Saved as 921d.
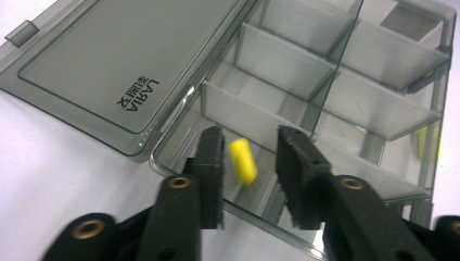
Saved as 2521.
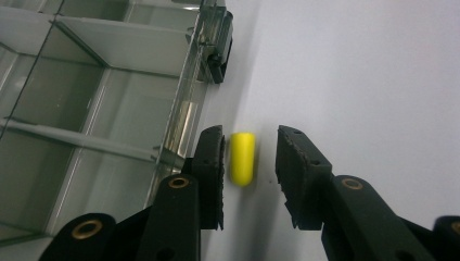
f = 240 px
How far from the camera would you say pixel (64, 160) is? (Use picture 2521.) About 4.7 inches
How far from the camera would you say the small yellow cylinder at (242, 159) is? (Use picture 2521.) About 4.3 inches
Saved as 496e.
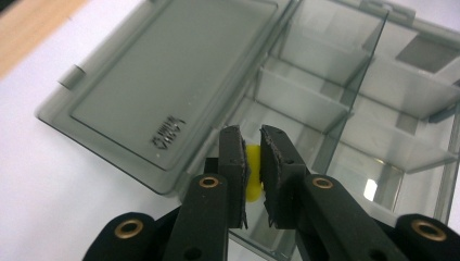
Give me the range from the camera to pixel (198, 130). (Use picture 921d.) About 6.2 inches
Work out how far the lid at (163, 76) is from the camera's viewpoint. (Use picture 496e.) About 8.0 inches
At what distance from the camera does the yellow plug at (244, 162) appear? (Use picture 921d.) About 5.6 inches
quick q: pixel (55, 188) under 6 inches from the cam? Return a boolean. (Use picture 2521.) True
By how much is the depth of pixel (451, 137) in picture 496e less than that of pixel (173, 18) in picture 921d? 1.9 inches
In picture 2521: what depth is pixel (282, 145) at About 3.6 inches
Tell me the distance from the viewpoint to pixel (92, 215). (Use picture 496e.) About 6.4 inches
